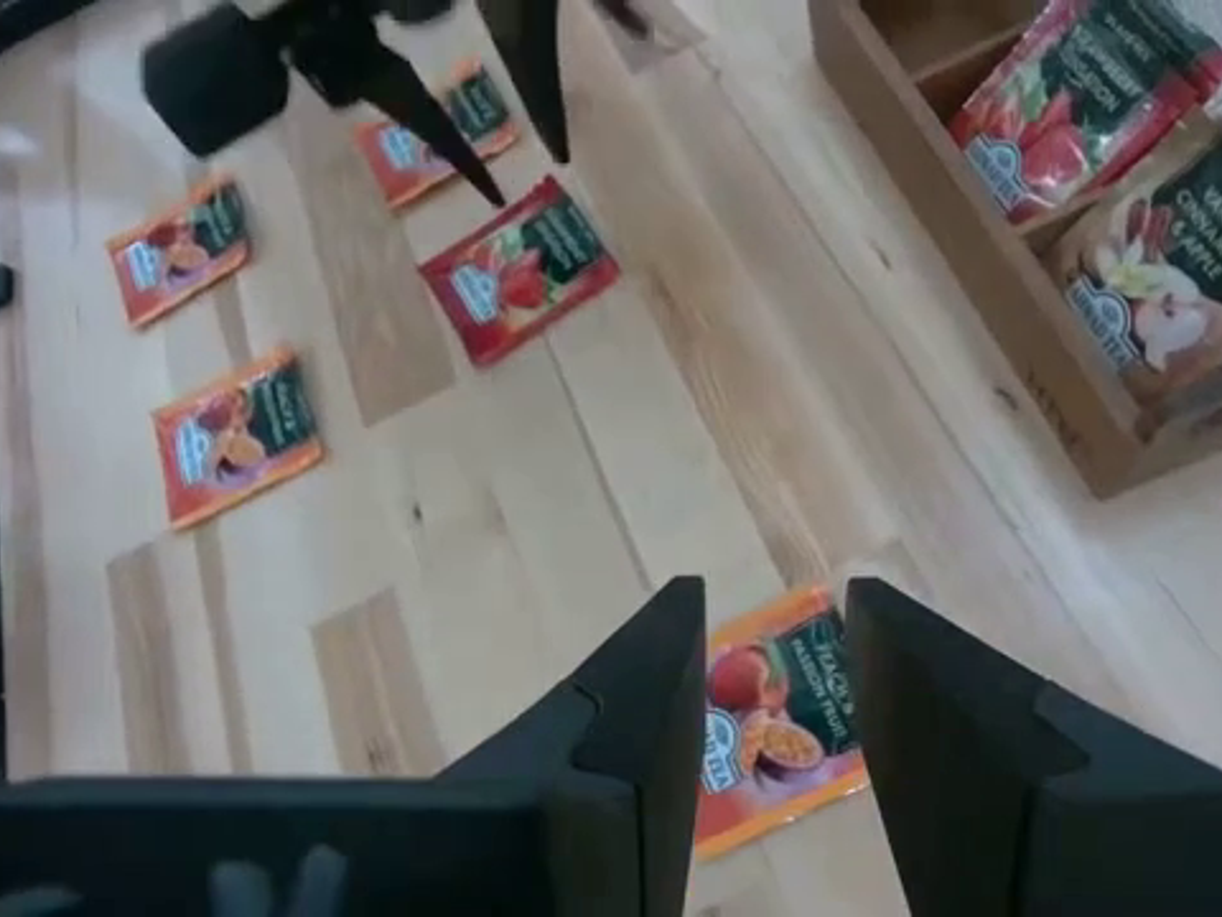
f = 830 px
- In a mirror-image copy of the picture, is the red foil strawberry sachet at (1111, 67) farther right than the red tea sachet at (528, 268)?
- no
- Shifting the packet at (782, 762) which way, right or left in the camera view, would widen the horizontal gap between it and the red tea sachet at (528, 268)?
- right
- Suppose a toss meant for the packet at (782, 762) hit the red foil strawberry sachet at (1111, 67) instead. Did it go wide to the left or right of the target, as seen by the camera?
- right
